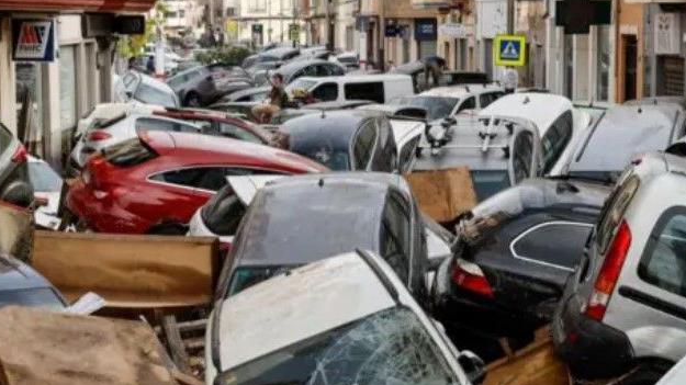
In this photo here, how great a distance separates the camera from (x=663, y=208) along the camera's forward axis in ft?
27.9

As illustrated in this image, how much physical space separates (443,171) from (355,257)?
23.0 feet

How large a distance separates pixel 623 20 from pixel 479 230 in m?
23.2

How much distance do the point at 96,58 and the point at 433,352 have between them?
32291 mm

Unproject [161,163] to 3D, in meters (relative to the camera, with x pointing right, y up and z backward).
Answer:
(-1.63, 0.26, -15.45)

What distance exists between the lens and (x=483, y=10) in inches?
2021

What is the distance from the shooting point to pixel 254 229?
36.3 ft

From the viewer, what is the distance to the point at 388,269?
29.2 feet

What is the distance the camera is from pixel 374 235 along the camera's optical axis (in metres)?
11.0

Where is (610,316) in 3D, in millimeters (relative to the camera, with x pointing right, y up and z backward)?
(1332, -617, -8523)

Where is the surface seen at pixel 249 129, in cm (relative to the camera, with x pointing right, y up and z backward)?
(-127, 85, -2334)

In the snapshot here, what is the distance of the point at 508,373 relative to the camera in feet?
29.5

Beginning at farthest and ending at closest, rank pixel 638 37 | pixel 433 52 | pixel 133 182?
pixel 433 52 > pixel 638 37 > pixel 133 182

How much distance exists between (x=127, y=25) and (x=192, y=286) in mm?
29718

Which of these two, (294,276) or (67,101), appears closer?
(294,276)

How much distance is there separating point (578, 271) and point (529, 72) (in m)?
37.0

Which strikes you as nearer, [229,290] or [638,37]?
[229,290]

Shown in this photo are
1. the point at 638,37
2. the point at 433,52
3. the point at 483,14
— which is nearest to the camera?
the point at 638,37

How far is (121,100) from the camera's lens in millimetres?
40066

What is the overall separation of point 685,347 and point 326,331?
1.82m

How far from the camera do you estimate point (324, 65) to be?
156 feet

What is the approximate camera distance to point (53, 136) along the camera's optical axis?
32.1 metres

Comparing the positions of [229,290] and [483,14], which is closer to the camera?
[229,290]
